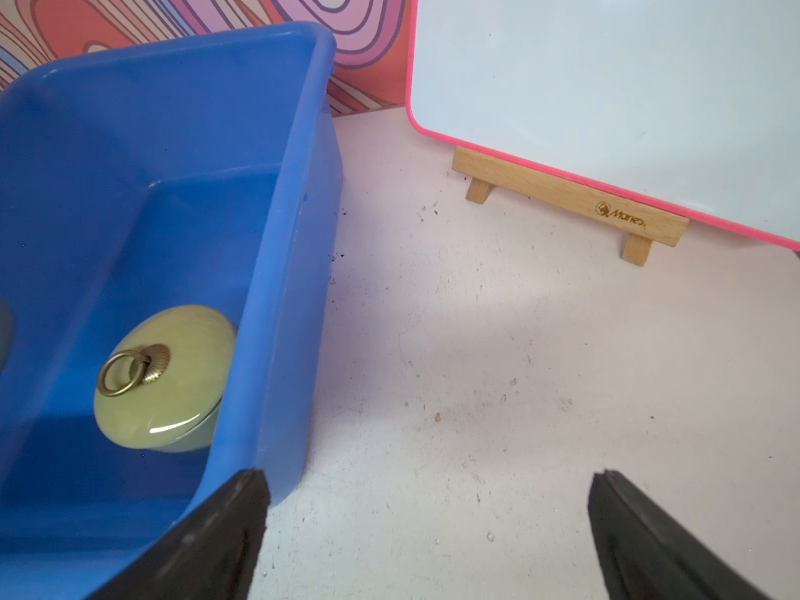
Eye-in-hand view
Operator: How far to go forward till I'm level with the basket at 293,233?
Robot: About 12.7 cm along the axis.
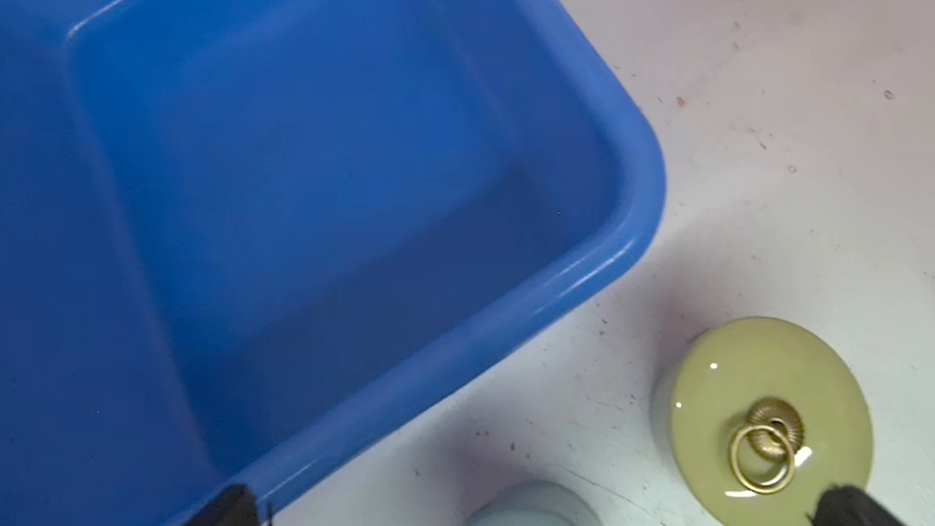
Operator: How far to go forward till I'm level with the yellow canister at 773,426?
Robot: About 9.7 cm along the axis.
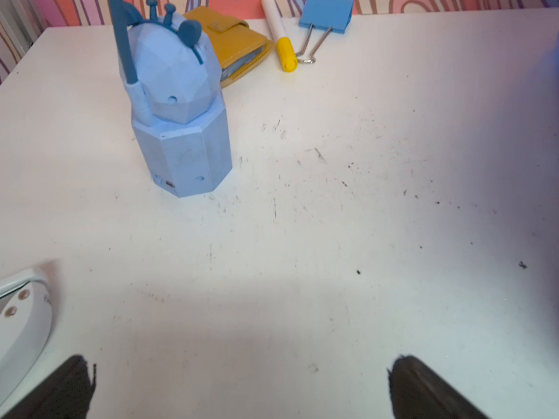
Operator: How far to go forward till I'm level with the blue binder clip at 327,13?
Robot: About 32.1 cm along the axis.
